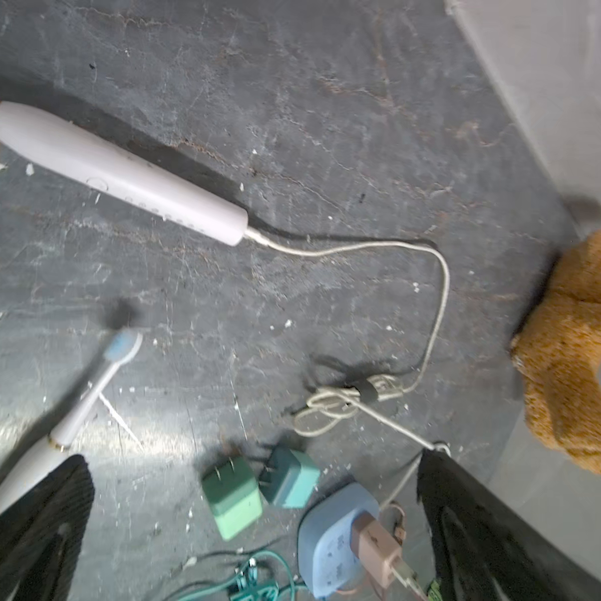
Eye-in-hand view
To be in line with the white electric toothbrush @ [53, 142], the fingertips should slide 0.10 m left.
Ignoring sideways offset, the white electric toothbrush @ [53, 142] is ahead of the fingertips along the gripper's axis by 0.11 m.
The vertical component of the white electric toothbrush @ [53, 142]'s offset from the gripper axis, in the wrist image, is 0.07 m up.
